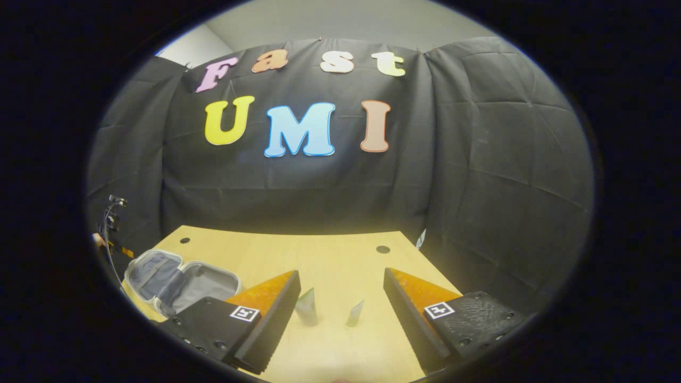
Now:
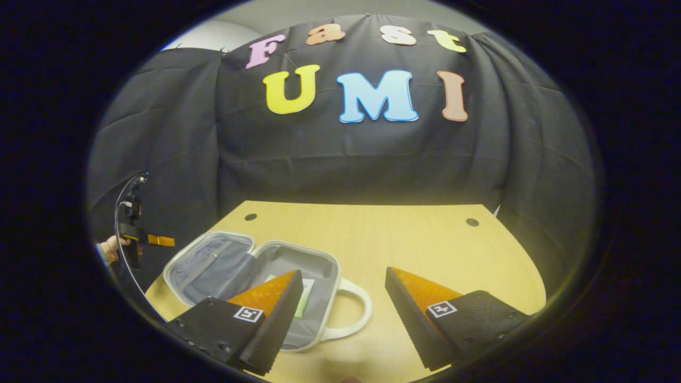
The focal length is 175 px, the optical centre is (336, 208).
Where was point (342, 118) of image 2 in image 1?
[266, 152]
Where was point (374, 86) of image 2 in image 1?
[298, 120]
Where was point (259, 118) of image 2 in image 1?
[198, 146]
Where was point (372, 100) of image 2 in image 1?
[294, 134]
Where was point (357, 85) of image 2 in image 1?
[283, 119]
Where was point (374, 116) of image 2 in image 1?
[294, 151]
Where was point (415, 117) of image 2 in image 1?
[331, 151]
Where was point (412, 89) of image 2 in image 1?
[333, 122]
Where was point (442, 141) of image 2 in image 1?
[359, 172]
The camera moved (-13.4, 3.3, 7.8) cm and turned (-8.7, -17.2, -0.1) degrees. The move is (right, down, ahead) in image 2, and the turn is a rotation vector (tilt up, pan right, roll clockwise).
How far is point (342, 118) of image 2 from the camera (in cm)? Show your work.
Same point in image 1: (266, 152)
Lens distortion: too large to triangulate
Depth by eye ≈ 70.3 cm
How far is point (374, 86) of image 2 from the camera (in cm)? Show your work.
Same point in image 1: (298, 120)
Lens distortion: too large to triangulate
Depth by eye ≈ 58.6 cm
